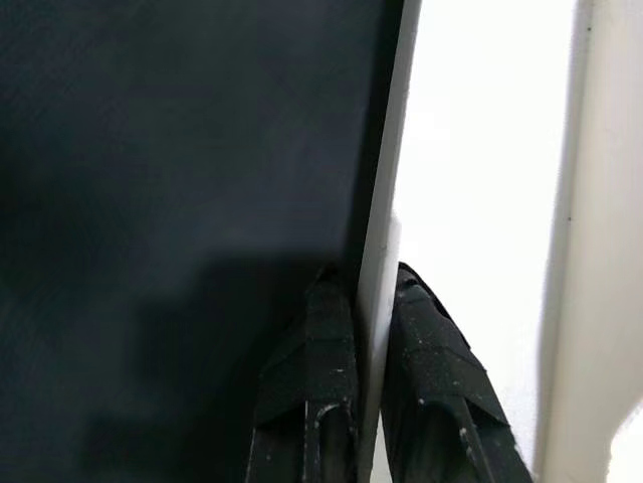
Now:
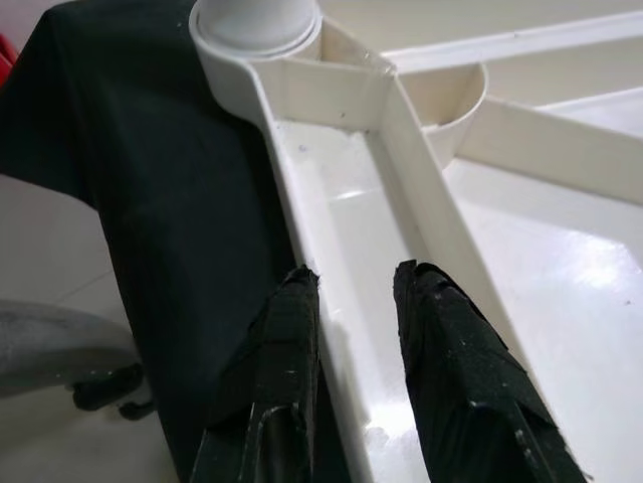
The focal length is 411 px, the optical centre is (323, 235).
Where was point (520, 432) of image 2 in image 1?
on the gripper
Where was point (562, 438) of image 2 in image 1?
on the gripper
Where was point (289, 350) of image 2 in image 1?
on the gripper
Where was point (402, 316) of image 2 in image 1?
on the gripper
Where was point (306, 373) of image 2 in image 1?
on the gripper
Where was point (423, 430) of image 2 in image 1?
on the gripper
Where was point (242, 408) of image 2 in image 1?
on the gripper
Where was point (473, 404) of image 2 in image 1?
on the gripper
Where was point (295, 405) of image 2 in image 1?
on the gripper
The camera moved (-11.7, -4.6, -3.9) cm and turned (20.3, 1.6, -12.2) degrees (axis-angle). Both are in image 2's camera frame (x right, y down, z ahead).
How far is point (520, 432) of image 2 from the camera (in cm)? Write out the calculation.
In image 1: it moves with the camera, so can't triangulate
Depth by eye ≈ 5.7 cm
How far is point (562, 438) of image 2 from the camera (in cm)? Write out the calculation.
In image 1: it moves with the camera, so can't triangulate
Depth by eye ≈ 5.7 cm
